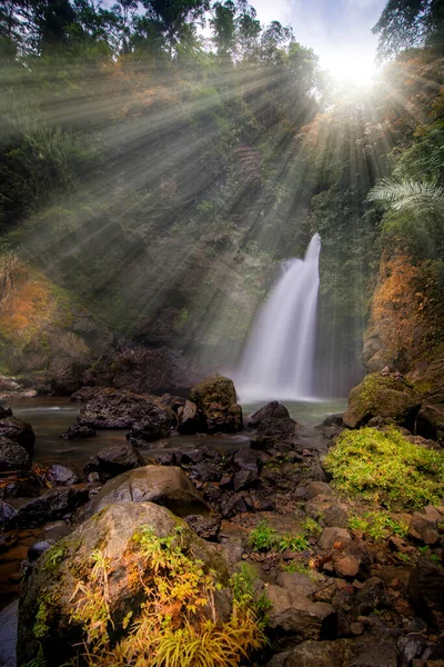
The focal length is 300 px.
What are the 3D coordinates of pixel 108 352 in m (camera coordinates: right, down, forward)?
(-6.73, 1.15, 17.72)

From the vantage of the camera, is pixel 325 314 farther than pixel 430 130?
Yes

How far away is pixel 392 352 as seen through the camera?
10.2 meters

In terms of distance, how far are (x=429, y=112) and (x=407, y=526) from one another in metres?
18.4

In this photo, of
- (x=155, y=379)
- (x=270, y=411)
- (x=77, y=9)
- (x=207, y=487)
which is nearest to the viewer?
(x=207, y=487)

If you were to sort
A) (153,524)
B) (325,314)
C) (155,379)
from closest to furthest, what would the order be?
(153,524), (155,379), (325,314)

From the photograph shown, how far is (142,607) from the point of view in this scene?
180 cm

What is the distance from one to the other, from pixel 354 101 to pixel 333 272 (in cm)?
1064

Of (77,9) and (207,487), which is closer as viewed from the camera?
(207,487)

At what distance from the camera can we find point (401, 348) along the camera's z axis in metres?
9.85

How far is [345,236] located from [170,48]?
71.0ft

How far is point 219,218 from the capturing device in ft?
68.8

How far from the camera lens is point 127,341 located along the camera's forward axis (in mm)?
19219

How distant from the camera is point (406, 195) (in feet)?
31.7

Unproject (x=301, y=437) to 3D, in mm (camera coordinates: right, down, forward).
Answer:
(2362, 3088, 8914)

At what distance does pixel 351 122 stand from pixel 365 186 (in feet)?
14.8

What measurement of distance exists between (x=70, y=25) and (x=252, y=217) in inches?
753

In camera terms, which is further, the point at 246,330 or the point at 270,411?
the point at 246,330

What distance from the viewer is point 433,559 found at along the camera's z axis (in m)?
3.16

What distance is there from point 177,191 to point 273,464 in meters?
19.5

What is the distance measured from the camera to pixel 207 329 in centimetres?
2000

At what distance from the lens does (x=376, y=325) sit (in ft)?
38.5

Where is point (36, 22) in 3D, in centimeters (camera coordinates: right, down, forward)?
(-1379, -2301, 2222)
